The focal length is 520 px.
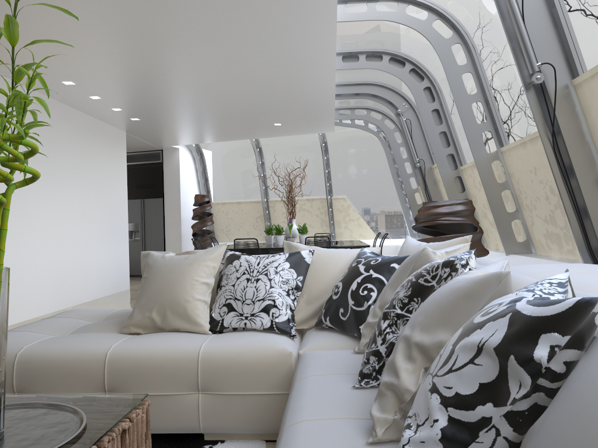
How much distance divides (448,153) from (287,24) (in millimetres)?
2785

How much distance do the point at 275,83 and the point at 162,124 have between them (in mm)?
3144

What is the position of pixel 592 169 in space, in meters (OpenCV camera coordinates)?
(1.87, -0.35, 3.29)

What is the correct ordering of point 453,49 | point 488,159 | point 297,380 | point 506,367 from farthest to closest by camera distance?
point 453,49, point 488,159, point 297,380, point 506,367

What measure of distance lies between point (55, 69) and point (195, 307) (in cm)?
432

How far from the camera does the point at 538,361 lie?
0.81 meters

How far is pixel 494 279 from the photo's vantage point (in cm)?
124

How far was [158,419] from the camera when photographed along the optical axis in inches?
97.5

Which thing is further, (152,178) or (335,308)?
(152,178)

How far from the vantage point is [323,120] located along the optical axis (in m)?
9.02

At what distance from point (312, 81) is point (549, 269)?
5.05 m

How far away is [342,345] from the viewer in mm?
2486

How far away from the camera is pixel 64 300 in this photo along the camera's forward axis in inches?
285

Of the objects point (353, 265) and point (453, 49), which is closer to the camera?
point (353, 265)

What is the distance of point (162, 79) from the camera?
20.7ft

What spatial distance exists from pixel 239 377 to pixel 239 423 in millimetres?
222

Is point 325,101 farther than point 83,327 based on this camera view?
Yes

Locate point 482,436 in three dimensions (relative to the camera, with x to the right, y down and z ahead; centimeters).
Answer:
(30, 35, 86)

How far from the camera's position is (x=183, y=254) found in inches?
124

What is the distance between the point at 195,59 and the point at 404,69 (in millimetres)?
2605

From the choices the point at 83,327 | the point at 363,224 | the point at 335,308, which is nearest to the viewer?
the point at 335,308

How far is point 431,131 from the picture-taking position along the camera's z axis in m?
6.48

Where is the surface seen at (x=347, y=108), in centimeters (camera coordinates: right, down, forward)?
(91, -214, 961)
